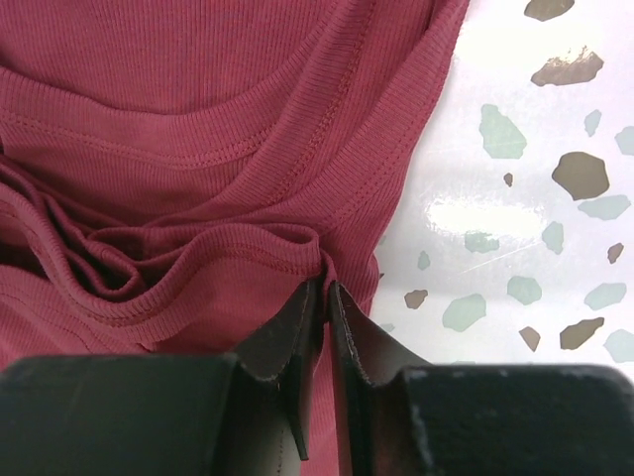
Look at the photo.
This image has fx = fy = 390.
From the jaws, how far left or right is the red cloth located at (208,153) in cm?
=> left 4.1 cm
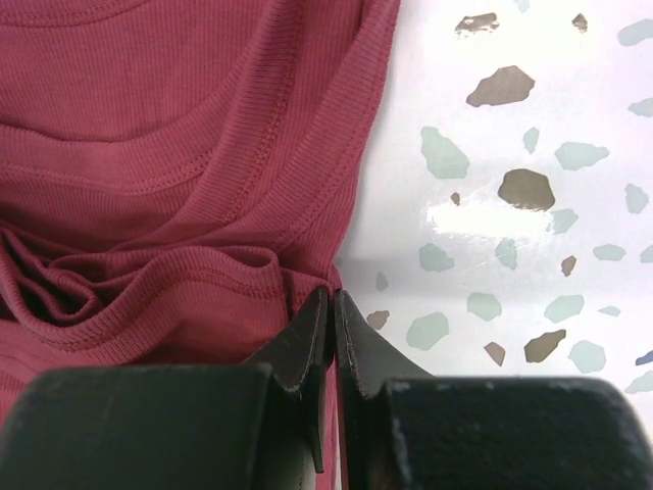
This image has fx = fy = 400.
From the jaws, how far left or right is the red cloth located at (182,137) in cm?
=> left 5.3 cm
